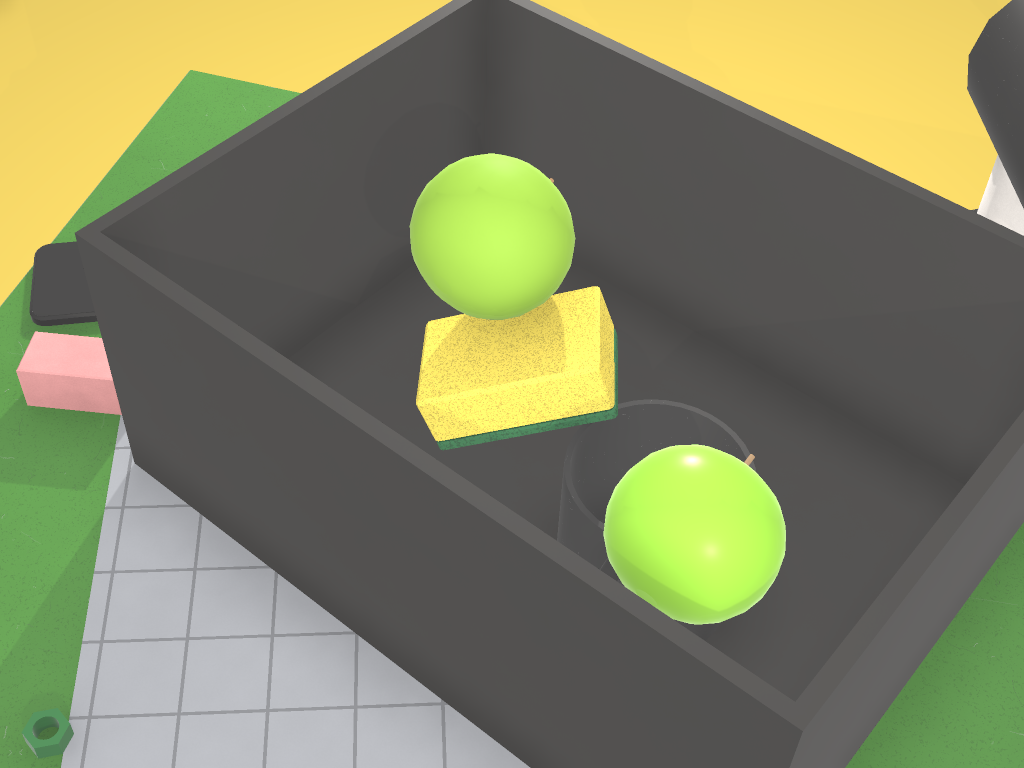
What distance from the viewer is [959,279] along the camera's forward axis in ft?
2.33

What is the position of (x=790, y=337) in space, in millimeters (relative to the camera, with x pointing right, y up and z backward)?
(161, 27, -814)

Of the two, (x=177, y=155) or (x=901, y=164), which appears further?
(x=901, y=164)

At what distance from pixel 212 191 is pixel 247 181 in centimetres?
2.4

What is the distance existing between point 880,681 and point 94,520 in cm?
41.7

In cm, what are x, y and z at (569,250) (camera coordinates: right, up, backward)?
(2.8, 6.4, -67.4)

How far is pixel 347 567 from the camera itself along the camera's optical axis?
2.211 feet

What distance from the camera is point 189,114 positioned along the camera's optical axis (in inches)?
39.57

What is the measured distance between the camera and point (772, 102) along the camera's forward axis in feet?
6.96

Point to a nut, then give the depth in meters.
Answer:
[53,742], 0.657 meters

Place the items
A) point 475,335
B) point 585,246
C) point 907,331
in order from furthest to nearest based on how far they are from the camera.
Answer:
point 585,246
point 907,331
point 475,335

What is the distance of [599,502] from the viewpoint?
74.6 centimetres

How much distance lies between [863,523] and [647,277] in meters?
0.20

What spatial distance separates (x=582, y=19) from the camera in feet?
7.41

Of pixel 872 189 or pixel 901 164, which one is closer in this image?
pixel 872 189

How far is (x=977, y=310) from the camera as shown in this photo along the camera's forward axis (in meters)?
0.71

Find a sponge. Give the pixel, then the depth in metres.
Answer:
(519, 371), 0.675 metres

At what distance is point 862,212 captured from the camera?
72.7cm

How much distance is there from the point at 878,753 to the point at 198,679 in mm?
334
